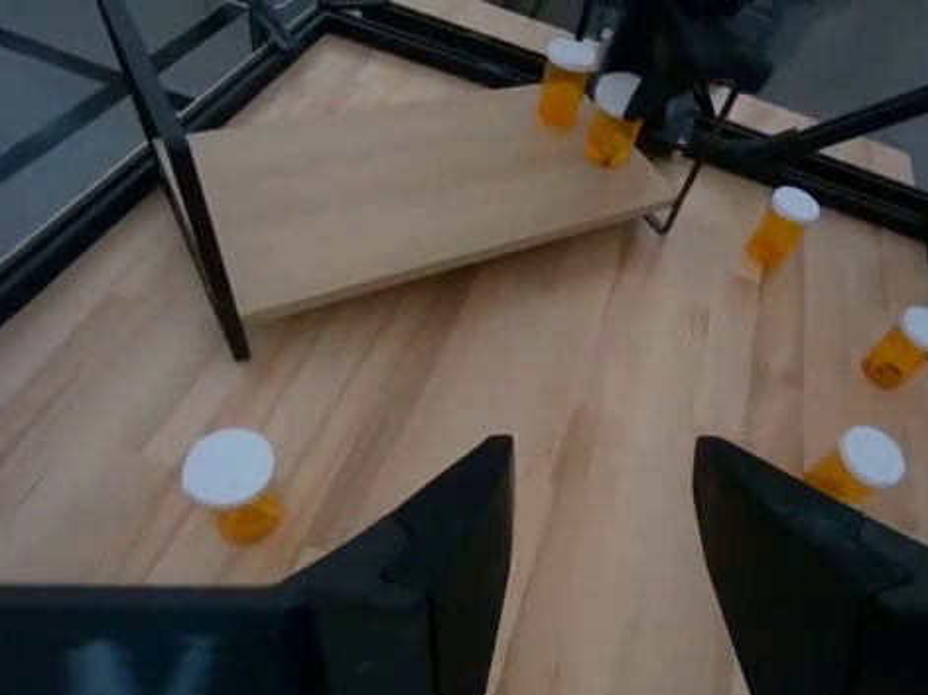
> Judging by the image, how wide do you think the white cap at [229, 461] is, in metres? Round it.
~0.04 metres.
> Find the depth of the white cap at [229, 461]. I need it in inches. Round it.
~13 inches.
